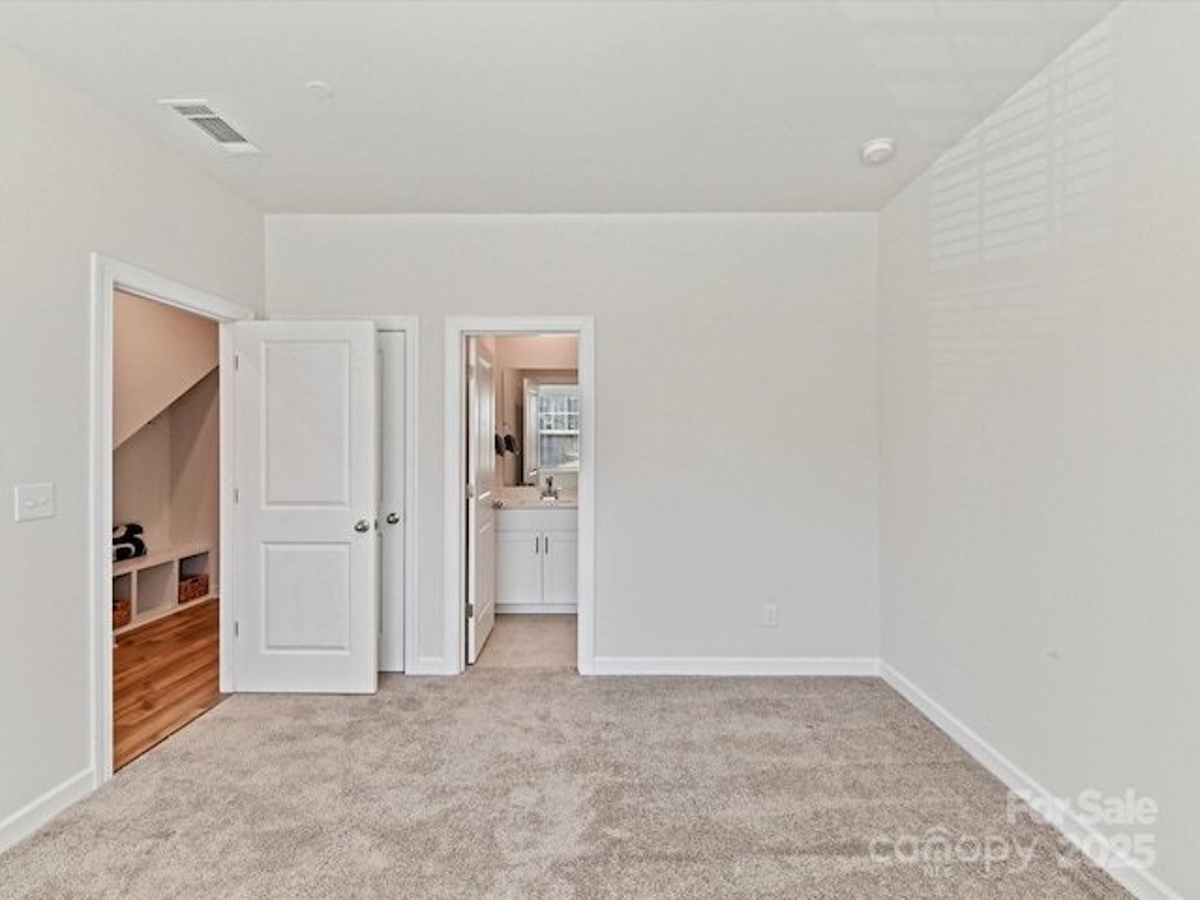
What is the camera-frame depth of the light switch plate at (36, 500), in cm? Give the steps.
Edges: (14, 502), (54, 502)
True span across the view ~ 14.2 cm
Span in pixels = 54 - 14 = 40 px
Focal length ~ 600 px
Depth = focal length * true span / span in pixels = 600 * 14.2 / 40 = 213.0 cm
